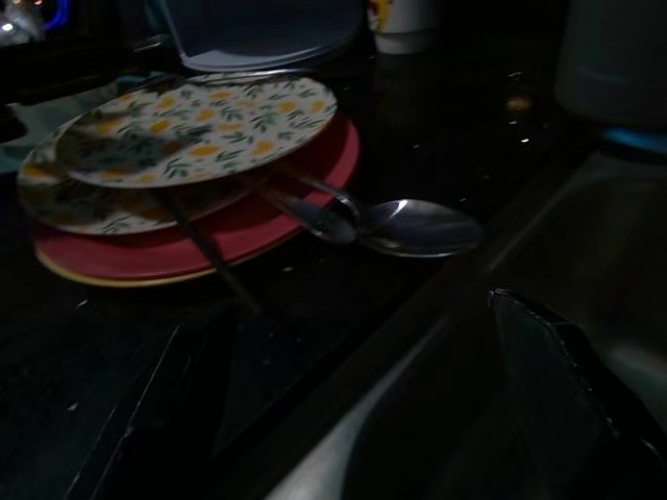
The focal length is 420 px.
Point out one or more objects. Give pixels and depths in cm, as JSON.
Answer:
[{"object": "black worktop", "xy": [417, 125], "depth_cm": 34.1}, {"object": "red plate", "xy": [262, 223], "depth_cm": 23.5}, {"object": "spoon", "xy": [417, 225], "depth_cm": 21.6}, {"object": "thin dark utensil", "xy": [210, 251], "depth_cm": 20.9}]

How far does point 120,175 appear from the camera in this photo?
25.1 cm

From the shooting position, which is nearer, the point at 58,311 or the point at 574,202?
the point at 58,311

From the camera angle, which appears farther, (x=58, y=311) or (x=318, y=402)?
(x=58, y=311)

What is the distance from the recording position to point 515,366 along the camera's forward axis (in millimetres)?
94

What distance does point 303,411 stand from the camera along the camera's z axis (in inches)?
6.72

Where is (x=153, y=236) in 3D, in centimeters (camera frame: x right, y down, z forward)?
(-10.1, -0.2, 23.8)

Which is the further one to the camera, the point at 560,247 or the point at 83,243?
the point at 560,247

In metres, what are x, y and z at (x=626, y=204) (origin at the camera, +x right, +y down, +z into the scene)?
(0.210, -0.025, 0.295)

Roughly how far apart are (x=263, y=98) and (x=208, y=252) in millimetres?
169

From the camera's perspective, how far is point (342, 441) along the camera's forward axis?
0.575ft

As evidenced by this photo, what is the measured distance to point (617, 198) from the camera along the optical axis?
11.65 inches

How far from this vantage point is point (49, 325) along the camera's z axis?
20.5cm

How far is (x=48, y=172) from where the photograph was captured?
0.936ft

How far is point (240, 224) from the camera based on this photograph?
0.782 ft

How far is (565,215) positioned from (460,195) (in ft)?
0.286

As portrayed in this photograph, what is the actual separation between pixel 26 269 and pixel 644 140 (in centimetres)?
40.3

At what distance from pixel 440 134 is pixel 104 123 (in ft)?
0.850
